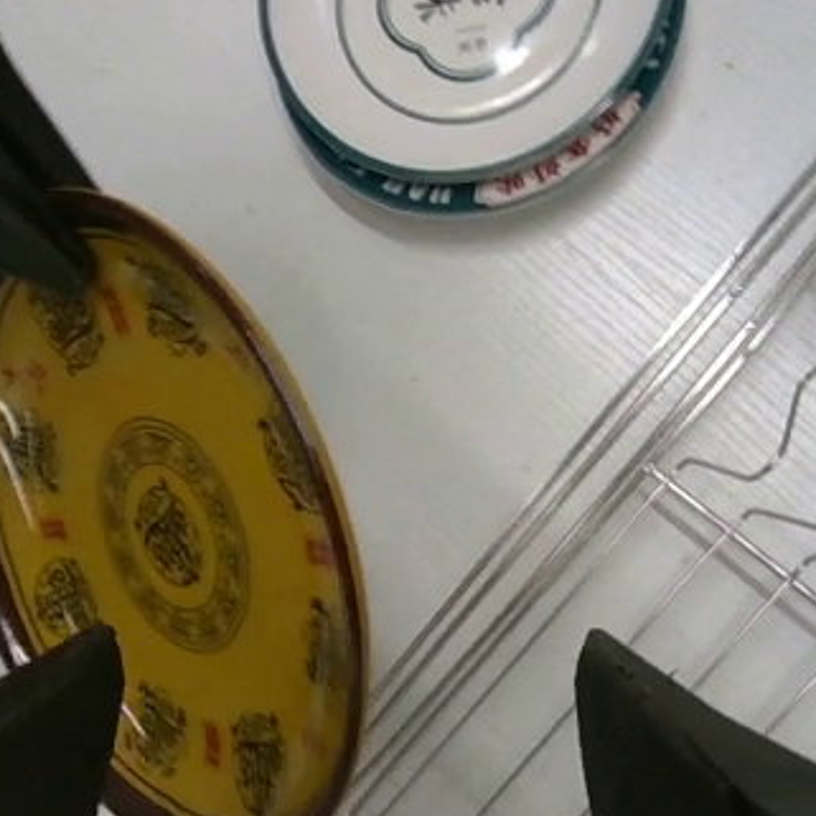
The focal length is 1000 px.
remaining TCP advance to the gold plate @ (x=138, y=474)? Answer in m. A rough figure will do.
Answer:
0.07
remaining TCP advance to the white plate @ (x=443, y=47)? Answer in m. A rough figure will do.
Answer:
0.36
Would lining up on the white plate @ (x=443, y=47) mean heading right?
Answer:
yes
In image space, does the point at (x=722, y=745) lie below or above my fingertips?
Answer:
below
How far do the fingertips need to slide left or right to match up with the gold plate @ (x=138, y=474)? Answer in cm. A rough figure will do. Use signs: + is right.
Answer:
-5
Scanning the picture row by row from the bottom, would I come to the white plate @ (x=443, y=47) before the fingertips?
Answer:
no
